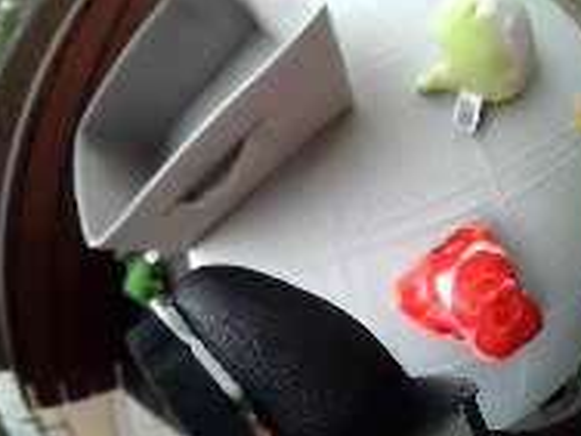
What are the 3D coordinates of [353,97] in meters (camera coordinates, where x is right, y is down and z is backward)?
(0.088, -0.148, -0.285)

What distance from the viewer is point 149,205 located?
0.653 ft

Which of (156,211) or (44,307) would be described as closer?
(156,211)

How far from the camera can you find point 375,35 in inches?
10.68

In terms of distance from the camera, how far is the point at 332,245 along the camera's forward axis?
0.30m

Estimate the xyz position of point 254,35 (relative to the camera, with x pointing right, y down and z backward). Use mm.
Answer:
(-43, -290, -310)

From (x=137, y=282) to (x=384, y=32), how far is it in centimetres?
93.1

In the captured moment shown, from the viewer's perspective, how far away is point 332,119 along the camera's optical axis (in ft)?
0.95

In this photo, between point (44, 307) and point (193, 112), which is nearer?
point (193, 112)

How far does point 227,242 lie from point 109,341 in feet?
3.39

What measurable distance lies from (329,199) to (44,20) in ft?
4.97

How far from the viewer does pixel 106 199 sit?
0.916ft

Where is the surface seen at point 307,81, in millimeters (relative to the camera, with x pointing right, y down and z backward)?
(20, -114, -186)

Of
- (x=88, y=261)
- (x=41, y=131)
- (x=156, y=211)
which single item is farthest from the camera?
(x=88, y=261)

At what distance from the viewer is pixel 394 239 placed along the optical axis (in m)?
0.28

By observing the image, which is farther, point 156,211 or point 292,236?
point 292,236

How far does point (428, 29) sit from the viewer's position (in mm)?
249

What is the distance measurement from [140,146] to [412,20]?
1.639 feet

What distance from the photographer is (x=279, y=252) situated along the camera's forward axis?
0.32 metres

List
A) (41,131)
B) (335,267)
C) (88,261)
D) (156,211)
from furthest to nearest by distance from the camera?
(88,261)
(41,131)
(335,267)
(156,211)

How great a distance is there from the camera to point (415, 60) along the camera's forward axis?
257 millimetres

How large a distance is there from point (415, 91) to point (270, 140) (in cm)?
19.5

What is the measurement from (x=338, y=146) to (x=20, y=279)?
1094 millimetres
